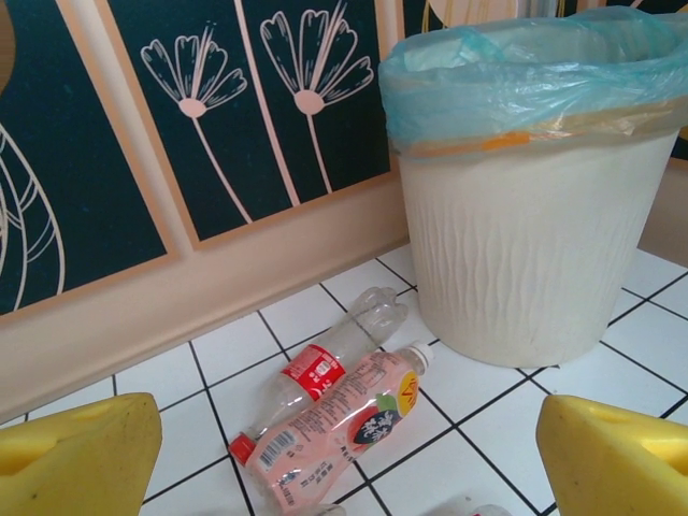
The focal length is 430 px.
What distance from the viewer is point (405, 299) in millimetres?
578

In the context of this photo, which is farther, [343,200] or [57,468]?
[343,200]

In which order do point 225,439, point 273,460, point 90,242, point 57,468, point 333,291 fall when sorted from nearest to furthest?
point 57,468 < point 273,460 < point 225,439 < point 90,242 < point 333,291

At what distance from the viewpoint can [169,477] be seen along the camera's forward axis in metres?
0.41

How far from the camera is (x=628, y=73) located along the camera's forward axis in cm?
26.9

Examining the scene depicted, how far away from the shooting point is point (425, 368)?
0.43 metres

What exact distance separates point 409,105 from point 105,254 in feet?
1.31

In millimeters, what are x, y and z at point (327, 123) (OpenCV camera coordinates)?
(-20, -188, 582)

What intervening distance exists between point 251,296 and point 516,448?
1.340 ft

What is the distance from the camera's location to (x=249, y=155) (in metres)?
0.55

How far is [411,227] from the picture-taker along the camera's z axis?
1.504 ft

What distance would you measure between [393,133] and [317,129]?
213 mm

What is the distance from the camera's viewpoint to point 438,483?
368 mm

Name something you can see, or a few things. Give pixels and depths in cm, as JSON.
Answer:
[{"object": "pink bottle", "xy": [333, 430], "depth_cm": 36.2}]

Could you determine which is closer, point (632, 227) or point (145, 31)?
point (632, 227)

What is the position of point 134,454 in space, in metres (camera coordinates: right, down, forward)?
(-0.042, 0.039, 0.085)

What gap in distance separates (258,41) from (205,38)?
0.06 m

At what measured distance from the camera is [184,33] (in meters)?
0.46
